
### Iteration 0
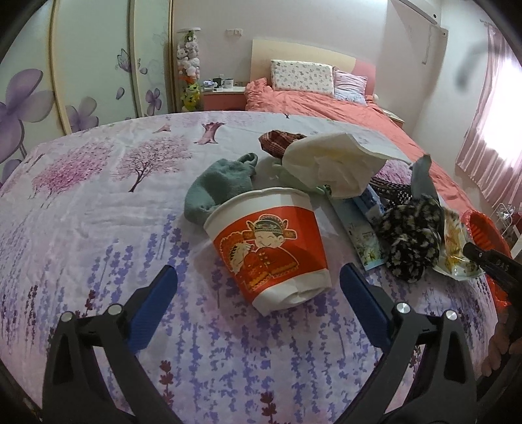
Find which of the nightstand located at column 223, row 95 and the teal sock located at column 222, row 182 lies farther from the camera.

It's the nightstand.

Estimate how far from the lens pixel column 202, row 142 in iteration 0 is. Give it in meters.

0.296 m from the camera.


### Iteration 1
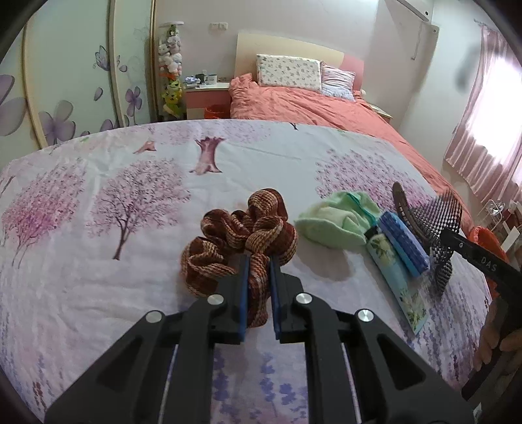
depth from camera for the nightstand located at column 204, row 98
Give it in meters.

The depth is 1.569 m.

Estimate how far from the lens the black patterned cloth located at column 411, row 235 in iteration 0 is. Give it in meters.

It's about 0.143 m away.


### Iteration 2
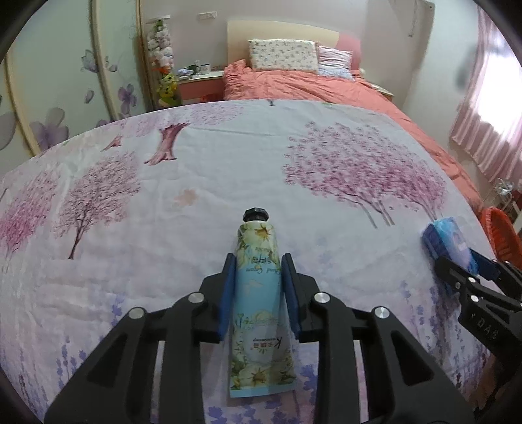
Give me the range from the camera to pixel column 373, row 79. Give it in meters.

Estimated at 1.861 m.

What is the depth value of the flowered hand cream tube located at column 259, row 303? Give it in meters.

The depth is 0.093 m.

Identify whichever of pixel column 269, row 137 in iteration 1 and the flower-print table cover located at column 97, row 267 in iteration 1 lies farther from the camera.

Pixel column 269, row 137 in iteration 1 is the more distant one.

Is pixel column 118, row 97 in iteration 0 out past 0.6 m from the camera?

yes

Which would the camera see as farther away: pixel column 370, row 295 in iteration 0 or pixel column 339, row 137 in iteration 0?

That would be pixel column 339, row 137 in iteration 0.

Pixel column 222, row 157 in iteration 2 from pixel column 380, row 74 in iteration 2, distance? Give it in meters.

I get 2.877 m.

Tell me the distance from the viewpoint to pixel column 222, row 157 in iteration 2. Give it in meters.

Approximately 0.199 m.

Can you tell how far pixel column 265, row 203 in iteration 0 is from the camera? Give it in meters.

That's 0.145 m.

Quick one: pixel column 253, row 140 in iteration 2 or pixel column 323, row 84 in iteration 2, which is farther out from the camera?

The farther one is pixel column 323, row 84 in iteration 2.

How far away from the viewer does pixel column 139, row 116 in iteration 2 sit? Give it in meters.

That's 0.284 m.

